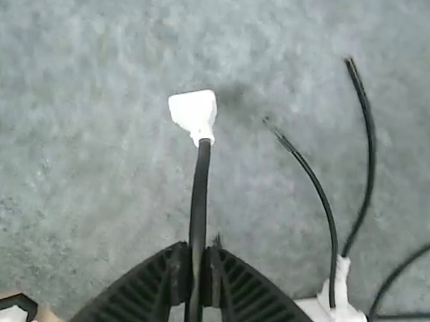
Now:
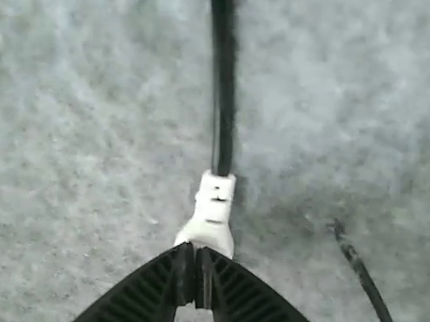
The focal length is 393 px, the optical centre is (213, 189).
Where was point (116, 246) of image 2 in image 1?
[152, 147]
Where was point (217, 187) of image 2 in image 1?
[206, 93]
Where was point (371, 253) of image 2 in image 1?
[292, 122]
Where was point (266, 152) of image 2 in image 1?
[227, 69]
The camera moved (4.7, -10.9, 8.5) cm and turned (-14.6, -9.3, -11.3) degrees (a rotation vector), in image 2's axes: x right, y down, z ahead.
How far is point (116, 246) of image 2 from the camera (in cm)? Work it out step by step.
Same point in image 1: (152, 147)
Lens distortion: small
With the camera's turn undone = (152, 147) rotated by (14.6, 9.3, 11.3) degrees = (235, 36)
Parallax in y = 36 - 246 = -210 px
Pixels from centre = 36 - 189 = -153 px
Depth = (focal length * move down - pixels from centre * move ahead) / parallax = (393 * (-10.9) - (-153) * 8.5) / (-210) = (-4283.7 - (-1300.5)) / (-210) = -2983.2 / (-210) = 14.2 cm
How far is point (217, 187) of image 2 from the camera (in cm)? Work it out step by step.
Same point in image 1: (206, 93)
Lens distortion: small
With the camera's turn undone = (206, 93) rotated by (14.6, 9.3, 11.3) degrees = (305, -18)
Parallax in y = -18 - 187 = -205 px
Pixels from centre = -18 - 189 = -207 px
Depth = (focal length * move down - pixels from centre * move ahead) / parallax = (393 * (-10.9) - (-207) * 8.5) / (-205) = (-4283.7 - (-1759.5)) / (-205) = -2524.2 / (-205) = 12.3 cm
